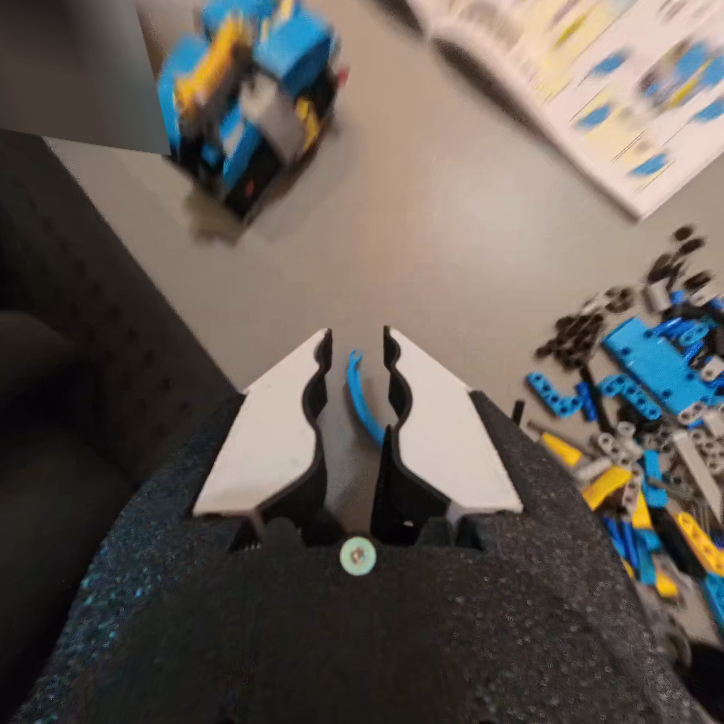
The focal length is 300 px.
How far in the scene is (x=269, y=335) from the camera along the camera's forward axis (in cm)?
21.5

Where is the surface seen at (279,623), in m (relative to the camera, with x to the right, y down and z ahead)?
(-0.012, 0.038, 0.044)

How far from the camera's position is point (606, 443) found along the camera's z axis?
17.9 centimetres

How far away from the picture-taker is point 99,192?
237mm

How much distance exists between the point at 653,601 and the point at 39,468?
1.188 ft

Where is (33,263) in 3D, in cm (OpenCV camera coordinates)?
(-23.6, -7.1, 21.8)

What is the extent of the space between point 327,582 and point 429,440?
0.04 m

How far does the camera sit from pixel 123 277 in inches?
8.45

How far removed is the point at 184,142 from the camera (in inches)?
6.96

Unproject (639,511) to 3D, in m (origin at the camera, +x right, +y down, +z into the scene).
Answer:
(0.159, 0.086, 0.174)

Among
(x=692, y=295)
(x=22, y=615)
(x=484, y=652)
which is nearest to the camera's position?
(x=484, y=652)

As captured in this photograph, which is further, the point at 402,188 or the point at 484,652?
the point at 402,188

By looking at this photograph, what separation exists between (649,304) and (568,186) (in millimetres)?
89

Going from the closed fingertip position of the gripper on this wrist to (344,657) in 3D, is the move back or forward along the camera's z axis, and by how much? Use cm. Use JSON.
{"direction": "back", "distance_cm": 11.1}

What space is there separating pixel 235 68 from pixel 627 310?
0.873ft

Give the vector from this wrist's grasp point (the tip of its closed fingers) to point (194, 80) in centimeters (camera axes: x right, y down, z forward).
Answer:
(-8.7, -13.4, 0.8)

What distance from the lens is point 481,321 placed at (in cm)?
19.8

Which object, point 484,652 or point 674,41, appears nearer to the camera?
point 484,652

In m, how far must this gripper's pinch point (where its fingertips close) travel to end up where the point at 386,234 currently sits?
0.09

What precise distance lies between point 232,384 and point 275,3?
0.23 meters

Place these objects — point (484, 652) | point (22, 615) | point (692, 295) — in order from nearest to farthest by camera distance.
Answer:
point (484, 652)
point (22, 615)
point (692, 295)

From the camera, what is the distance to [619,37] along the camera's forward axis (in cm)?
18.5

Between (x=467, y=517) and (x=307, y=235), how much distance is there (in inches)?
8.05

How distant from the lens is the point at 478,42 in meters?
0.19

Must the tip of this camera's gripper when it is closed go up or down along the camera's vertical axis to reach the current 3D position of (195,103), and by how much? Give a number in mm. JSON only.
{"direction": "up", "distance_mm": 124}

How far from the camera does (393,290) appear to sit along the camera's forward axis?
0.21m

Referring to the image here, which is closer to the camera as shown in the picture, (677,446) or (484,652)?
(484,652)
